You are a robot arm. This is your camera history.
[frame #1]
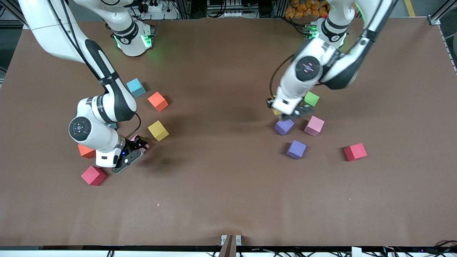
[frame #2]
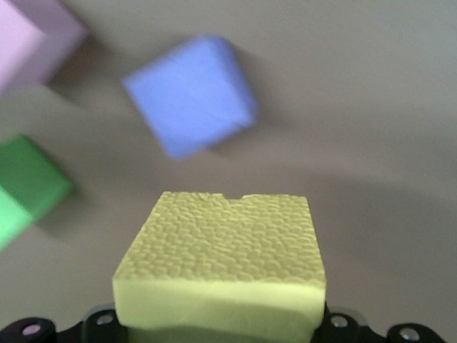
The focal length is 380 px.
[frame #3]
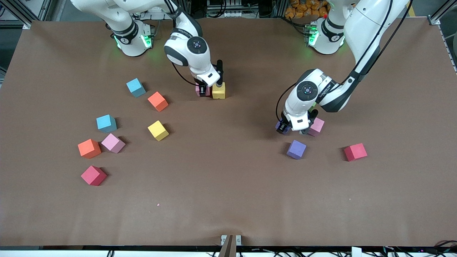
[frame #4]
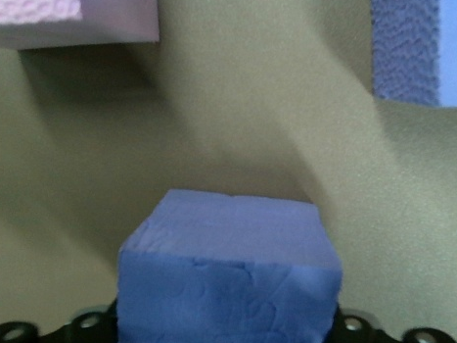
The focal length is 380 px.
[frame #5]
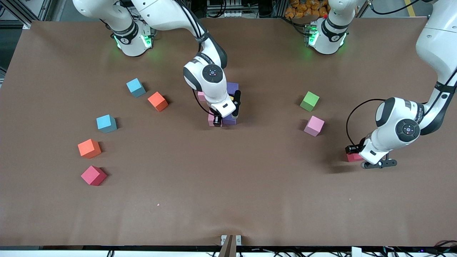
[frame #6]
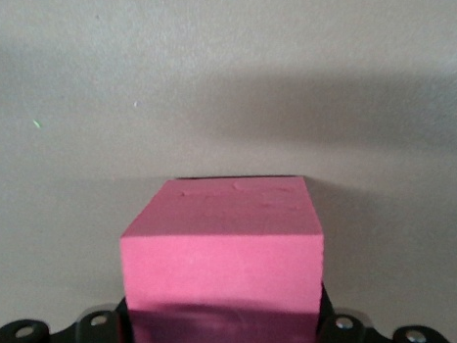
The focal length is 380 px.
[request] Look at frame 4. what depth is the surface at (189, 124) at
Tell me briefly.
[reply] It's 157mm away.
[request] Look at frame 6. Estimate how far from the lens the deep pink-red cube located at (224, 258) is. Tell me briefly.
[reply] The camera is 114mm from the deep pink-red cube located at (224, 258).
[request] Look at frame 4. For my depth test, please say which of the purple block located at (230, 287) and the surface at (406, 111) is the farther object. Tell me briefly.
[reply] The farther one is the surface at (406, 111).
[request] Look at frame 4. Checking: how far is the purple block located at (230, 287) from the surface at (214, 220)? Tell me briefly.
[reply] 32mm
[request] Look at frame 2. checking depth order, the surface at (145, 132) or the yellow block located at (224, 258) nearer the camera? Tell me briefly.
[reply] It looks like the yellow block located at (224, 258) is nearer.
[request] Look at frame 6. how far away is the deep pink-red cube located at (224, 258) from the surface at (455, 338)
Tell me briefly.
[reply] Roughly 139mm in a straight line.
